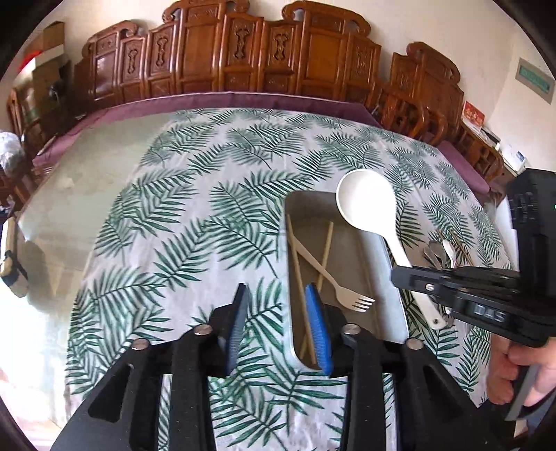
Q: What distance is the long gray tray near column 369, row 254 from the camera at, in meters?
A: Estimated at 0.269 m.
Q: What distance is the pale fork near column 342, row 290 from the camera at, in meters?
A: Estimated at 0.243 m.
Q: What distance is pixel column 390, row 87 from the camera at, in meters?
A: Estimated at 0.826 m.
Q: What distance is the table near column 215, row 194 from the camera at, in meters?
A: Estimated at 0.322 m.
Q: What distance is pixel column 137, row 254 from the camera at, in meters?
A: Estimated at 0.244 m.
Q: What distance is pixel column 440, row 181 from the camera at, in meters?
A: Estimated at 0.470 m.
